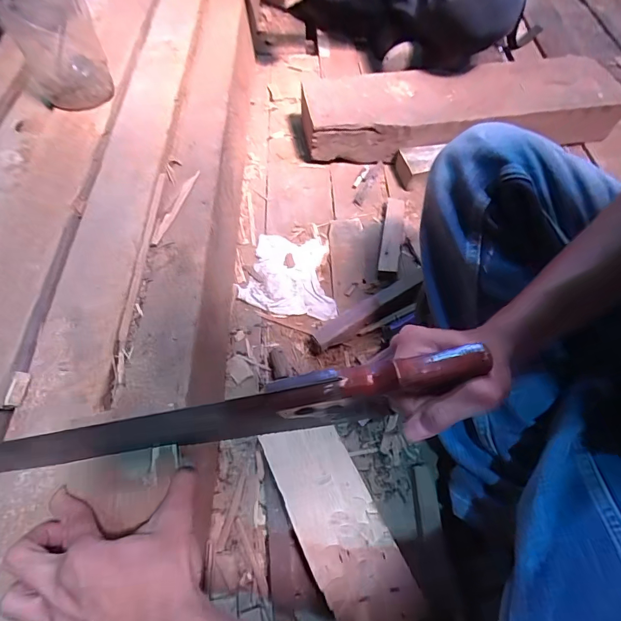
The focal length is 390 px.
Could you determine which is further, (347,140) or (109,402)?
(347,140)

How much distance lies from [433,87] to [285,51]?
0.393 meters

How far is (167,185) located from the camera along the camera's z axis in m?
0.485

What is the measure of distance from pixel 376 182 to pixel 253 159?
221mm

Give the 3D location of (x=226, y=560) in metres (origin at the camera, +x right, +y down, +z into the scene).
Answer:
(-0.083, 0.247, 0.385)

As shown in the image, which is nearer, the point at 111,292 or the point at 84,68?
the point at 111,292

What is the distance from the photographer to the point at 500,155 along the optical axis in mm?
349

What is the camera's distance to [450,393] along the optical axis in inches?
10.35

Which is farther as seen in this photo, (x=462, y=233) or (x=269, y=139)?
(x=269, y=139)

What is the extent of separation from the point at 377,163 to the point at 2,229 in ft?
1.801

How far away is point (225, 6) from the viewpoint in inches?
30.16

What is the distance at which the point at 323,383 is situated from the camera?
25.3 centimetres

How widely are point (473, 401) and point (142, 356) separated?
0.291 metres

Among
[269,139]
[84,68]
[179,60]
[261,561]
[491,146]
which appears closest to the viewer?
[491,146]

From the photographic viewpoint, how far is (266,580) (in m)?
0.388

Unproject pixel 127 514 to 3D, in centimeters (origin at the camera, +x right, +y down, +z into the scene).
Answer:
(-13.7, 15.3, 29.1)

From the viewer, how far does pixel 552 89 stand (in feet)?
2.238

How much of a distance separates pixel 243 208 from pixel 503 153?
1.313ft

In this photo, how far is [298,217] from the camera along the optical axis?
0.624 m

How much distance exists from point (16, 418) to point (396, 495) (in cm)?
37.9

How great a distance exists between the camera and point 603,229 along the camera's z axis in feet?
0.969

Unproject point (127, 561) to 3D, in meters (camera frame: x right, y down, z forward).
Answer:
(-0.114, 0.156, 0.242)

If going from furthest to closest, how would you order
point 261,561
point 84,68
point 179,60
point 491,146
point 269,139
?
point 269,139 > point 179,60 > point 84,68 > point 261,561 > point 491,146
